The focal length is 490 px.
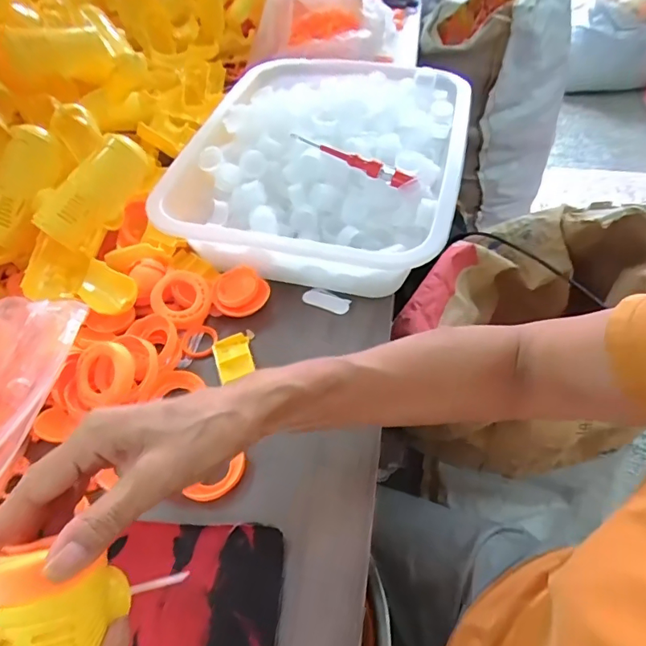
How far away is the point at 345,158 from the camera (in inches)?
20.80

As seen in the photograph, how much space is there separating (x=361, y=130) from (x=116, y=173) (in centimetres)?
27.1

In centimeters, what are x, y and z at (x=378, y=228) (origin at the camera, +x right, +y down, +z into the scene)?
(5.7, -9.7, 49.9)

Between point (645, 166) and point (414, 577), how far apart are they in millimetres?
2189

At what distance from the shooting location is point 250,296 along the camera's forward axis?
0.490 metres

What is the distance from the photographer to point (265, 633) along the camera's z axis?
12.70 inches

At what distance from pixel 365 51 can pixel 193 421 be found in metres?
0.793

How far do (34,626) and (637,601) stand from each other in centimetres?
24.9

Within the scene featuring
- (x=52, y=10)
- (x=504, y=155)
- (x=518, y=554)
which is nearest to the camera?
(x=518, y=554)

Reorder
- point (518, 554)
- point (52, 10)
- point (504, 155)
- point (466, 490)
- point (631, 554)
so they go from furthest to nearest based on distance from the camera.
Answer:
point (504, 155) > point (466, 490) > point (52, 10) > point (518, 554) > point (631, 554)

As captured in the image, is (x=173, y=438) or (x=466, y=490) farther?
(x=466, y=490)

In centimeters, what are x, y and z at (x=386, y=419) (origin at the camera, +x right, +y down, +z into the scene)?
(4.2, 6.4, 32.1)

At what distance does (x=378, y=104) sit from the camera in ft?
1.901

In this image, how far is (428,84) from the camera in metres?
0.634

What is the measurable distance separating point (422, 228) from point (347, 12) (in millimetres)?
617

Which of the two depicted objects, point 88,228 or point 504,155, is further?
point 504,155

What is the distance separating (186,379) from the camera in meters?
0.443

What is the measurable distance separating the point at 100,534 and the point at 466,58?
1.002 meters

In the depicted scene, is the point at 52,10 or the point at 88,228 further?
the point at 52,10

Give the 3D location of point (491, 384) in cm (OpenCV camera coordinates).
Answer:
(11.3, 4.1, 32.6)

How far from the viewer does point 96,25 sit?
2.199ft

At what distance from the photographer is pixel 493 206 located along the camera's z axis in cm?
133.7

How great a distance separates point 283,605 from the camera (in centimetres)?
33.3
